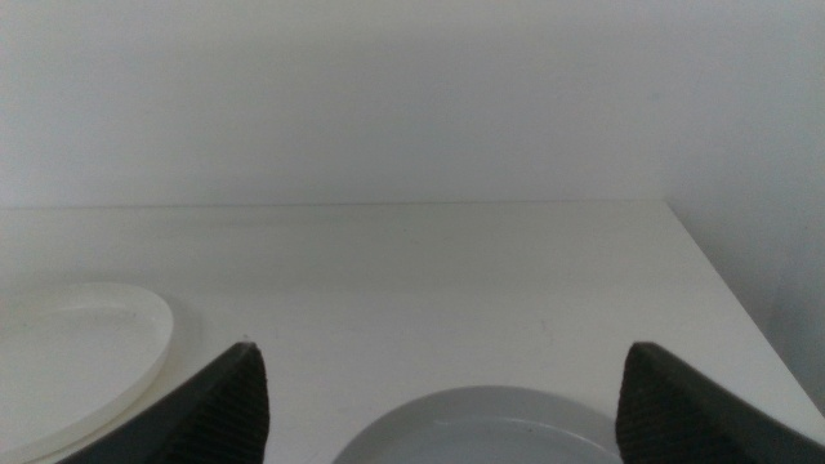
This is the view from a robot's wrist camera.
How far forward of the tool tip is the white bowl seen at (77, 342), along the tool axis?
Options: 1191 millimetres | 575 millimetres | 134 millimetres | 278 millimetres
278 millimetres
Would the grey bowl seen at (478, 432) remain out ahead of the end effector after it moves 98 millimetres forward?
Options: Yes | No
Yes
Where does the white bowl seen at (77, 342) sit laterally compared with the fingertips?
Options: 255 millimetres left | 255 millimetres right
255 millimetres left
